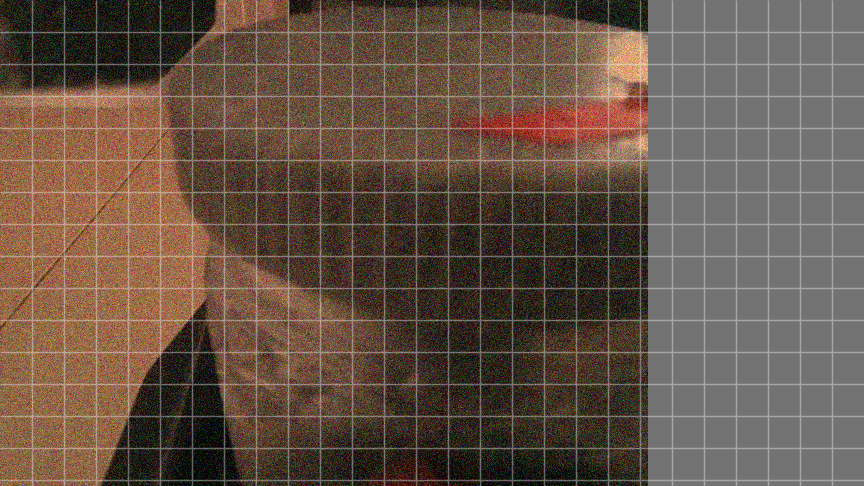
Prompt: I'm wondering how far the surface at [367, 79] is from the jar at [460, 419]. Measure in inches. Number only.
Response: 1.5

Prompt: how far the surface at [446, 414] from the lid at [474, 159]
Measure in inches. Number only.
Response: 1.0

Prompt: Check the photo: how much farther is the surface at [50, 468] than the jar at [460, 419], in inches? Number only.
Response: 8.5

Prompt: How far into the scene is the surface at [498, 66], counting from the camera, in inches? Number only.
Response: 2.6

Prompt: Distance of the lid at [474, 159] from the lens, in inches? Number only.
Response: 1.8

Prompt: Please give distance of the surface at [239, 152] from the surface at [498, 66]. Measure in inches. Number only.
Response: 1.4

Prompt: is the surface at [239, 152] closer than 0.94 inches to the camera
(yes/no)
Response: no

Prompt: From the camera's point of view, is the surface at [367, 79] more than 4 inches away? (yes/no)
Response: no

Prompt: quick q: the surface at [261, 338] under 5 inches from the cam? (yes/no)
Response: yes

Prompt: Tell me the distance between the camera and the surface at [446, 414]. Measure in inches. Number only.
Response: 2.2

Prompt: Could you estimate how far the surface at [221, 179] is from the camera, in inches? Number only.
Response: 2.2

